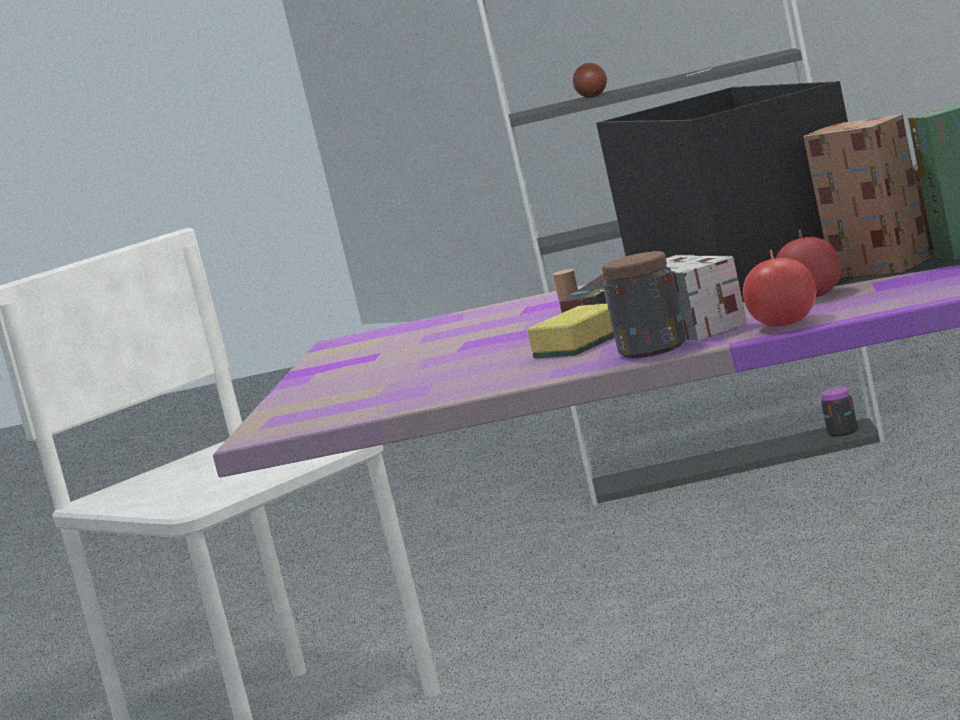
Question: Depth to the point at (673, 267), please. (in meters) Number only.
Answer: 2.3

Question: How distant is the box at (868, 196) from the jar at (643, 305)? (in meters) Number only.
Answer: 0.3

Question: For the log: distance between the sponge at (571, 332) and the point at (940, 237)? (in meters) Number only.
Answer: 0.4

